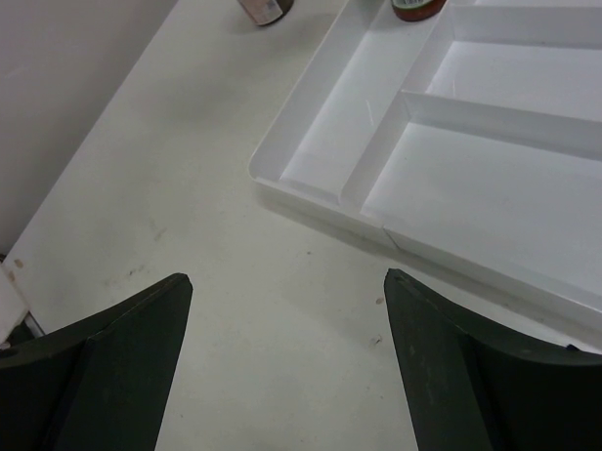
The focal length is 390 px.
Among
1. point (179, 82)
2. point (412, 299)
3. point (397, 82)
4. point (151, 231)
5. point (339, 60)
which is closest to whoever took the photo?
point (412, 299)

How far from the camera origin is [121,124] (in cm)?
54.0

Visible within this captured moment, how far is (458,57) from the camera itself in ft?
1.008

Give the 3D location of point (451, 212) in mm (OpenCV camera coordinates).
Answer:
(102, -9, 261)

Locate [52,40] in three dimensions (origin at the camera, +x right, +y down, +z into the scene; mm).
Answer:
(-367, -273, 563)

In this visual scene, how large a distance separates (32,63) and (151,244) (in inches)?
14.83

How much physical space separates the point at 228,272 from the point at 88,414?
0.856 feet

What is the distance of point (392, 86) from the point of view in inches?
13.01

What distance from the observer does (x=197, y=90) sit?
0.479 meters

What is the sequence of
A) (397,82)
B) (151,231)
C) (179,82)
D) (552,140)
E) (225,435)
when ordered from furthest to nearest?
(179,82) > (151,231) > (397,82) > (225,435) > (552,140)

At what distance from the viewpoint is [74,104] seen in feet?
2.006

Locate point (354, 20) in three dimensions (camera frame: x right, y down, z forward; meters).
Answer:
(0.049, -0.188, 0.353)

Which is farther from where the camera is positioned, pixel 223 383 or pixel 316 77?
pixel 316 77

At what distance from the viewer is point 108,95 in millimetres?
646

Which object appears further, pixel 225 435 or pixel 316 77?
pixel 316 77

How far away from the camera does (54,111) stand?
1.948ft

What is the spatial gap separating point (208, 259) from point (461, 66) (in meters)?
0.269

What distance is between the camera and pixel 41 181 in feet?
2.005

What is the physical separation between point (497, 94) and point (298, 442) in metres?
0.281

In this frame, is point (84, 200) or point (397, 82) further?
point (84, 200)

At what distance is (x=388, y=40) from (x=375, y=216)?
0.585 ft

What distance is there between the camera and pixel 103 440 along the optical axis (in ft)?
0.271

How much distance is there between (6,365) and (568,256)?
0.837 feet
